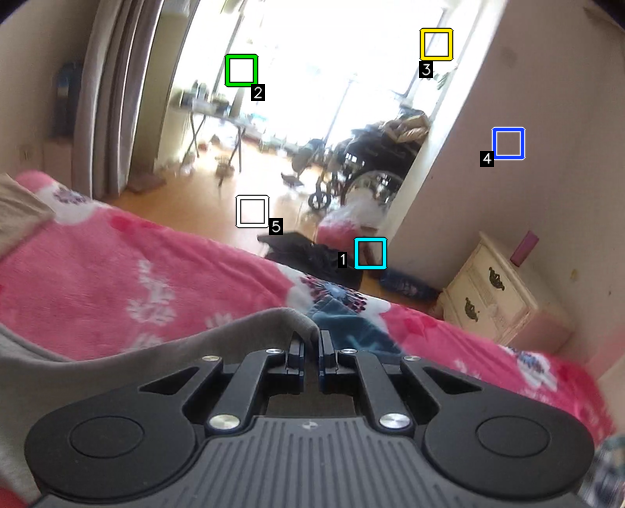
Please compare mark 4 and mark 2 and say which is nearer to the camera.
Mark 4
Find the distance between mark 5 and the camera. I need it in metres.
1.80m
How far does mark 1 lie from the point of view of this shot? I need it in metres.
1.73m
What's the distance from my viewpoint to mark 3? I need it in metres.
2.15m
